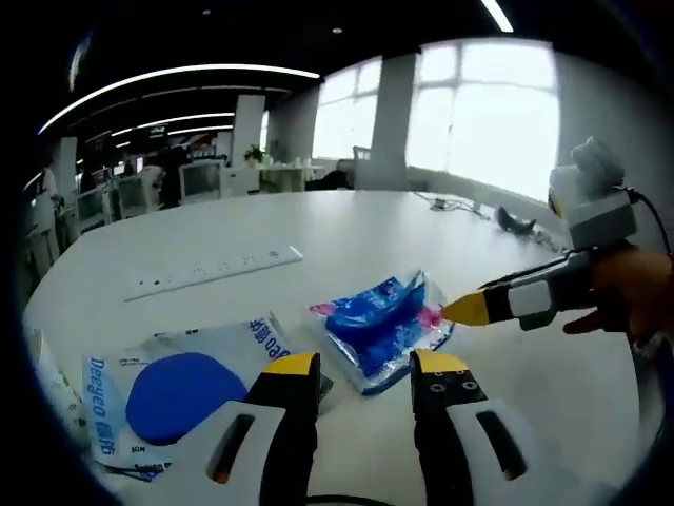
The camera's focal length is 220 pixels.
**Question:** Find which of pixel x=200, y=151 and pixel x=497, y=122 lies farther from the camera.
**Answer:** pixel x=200, y=151

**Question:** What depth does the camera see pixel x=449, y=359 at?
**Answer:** approximately 9.1 centimeters

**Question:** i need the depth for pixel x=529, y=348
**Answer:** approximately 19.1 centimeters

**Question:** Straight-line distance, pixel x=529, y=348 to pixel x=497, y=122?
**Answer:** approximately 230.0 centimeters

